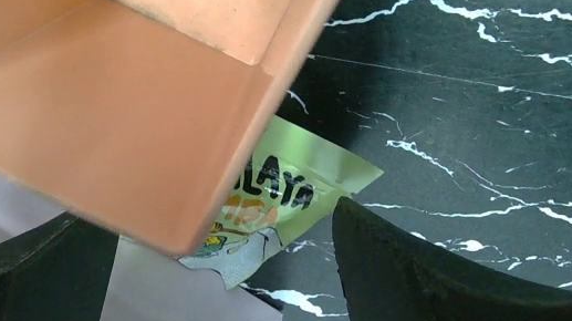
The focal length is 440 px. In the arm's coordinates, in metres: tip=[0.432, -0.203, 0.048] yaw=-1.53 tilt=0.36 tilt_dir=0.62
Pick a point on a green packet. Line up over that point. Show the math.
Green packet: at (298, 173)
Where the gripper would land: (231, 187)
Offset right in the picture ~ 0.024 m
Offset up in the picture ~ 0.006 m
Picture right, in the arm's axes = (cos(yaw), sin(yaw)) = (cos(-1.53), sin(-1.53)) = (0.041, -0.999)
Picture up, in the arm's axes = (-sin(yaw), cos(yaw)) = (0.999, 0.041)
Move = offset right * picture right + offset up * picture up = 0.024 * (0.041, -0.999) + 0.006 * (0.999, 0.041) = (0.007, -0.024) m
Target = tip + move = (0.432, -0.203) + (0.007, -0.024) = (0.439, -0.227) m
Distance to move = sqrt(0.007**2 + (-0.024)**2) = 0.025 m
Lined up already (within 0.02 m)? 0.025 >= 0.02, so no
